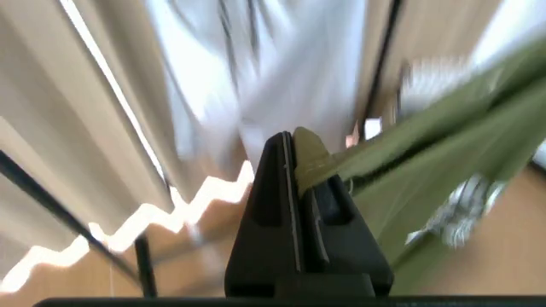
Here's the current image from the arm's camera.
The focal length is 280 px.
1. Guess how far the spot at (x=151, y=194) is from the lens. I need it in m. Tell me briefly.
The camera depth at the spot at (x=151, y=194) is 0.931 m.
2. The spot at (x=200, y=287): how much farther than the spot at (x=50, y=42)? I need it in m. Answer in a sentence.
From the viewpoint, the spot at (x=200, y=287) is farther than the spot at (x=50, y=42) by approximately 0.352 m.
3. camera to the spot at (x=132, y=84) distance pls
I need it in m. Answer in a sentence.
Relative to the camera, the spot at (x=132, y=84) sits at a depth of 0.653 m.
